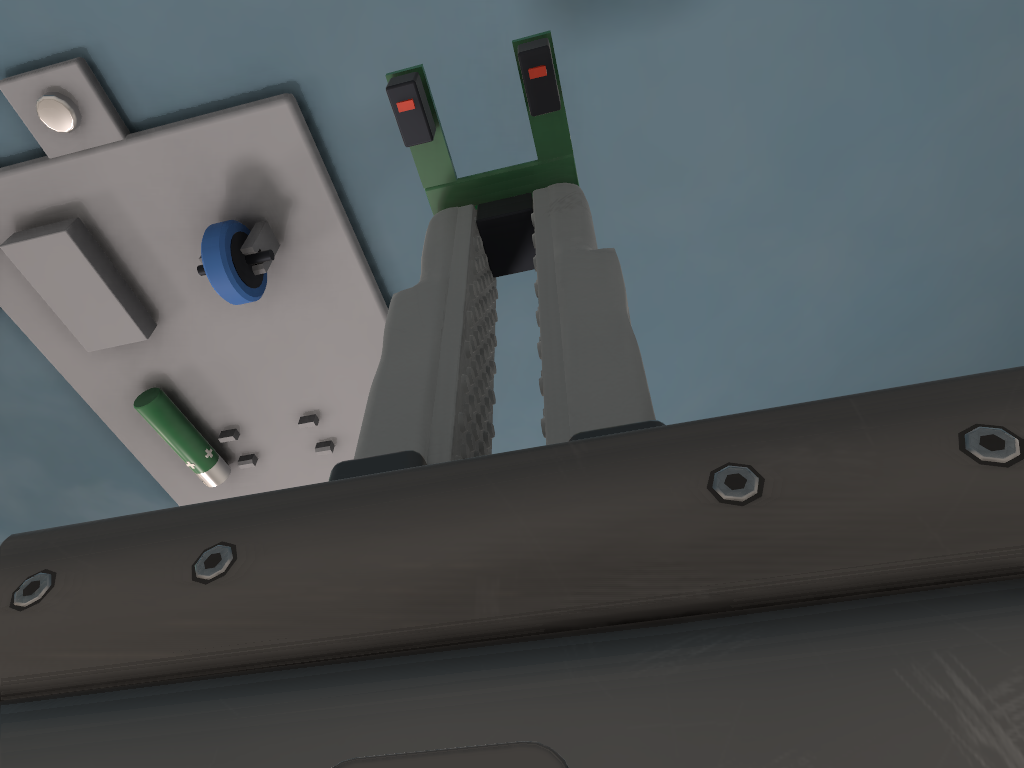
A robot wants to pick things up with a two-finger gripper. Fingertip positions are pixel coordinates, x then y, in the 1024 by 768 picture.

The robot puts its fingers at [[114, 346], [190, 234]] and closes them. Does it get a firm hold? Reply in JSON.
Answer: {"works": false, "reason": "finger_hits_object"}

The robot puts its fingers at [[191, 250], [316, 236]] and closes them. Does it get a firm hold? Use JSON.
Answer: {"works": true}

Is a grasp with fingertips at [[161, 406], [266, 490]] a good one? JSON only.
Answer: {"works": false, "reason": "finger_hits_object"}

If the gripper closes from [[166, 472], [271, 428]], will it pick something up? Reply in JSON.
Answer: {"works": true}

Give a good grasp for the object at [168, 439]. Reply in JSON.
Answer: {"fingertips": [[158, 450], [226, 415]]}

